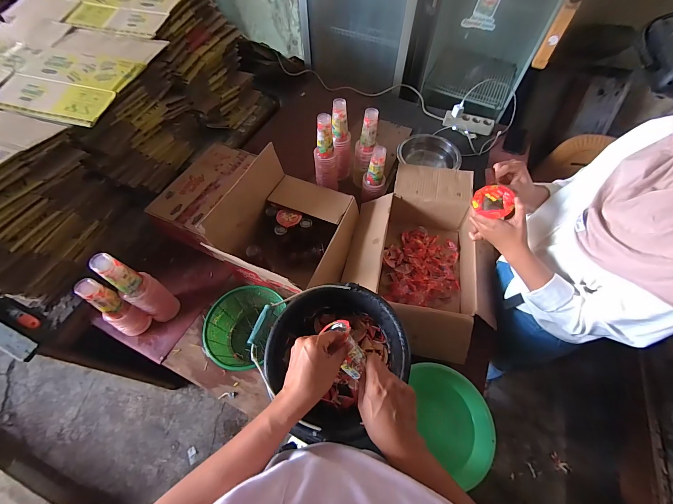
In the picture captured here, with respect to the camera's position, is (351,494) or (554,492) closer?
(351,494)

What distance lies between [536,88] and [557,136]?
26.9 centimetres

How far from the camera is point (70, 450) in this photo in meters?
1.183

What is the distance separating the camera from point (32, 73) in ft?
2.507

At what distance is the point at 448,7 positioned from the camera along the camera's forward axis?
132.6cm

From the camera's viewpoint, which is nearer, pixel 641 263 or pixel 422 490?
pixel 422 490

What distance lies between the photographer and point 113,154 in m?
0.798

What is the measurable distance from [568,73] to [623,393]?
1420 mm

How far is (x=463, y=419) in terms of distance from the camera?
0.650 meters

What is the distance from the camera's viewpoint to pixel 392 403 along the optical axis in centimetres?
39.3

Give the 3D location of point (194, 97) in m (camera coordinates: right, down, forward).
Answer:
(-0.501, -0.547, 1.016)

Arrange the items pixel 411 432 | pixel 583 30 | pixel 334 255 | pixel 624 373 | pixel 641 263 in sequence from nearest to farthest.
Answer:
pixel 411 432, pixel 641 263, pixel 334 255, pixel 624 373, pixel 583 30

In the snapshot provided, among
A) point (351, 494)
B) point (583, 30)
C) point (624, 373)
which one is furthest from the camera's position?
point (583, 30)

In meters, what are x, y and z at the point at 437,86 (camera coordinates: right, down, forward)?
(0.513, -0.844, 1.469)

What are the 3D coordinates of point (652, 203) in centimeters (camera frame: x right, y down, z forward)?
(48.1, -7.4, 43.9)

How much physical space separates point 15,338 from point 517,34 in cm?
215.5

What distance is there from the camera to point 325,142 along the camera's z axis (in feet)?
2.753

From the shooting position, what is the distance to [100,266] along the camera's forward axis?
580 millimetres

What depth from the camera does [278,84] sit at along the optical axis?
5.106ft

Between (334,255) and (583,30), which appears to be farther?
(583,30)

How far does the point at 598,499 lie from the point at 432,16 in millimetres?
1953

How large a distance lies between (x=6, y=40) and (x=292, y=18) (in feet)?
4.412

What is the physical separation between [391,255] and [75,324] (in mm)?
902
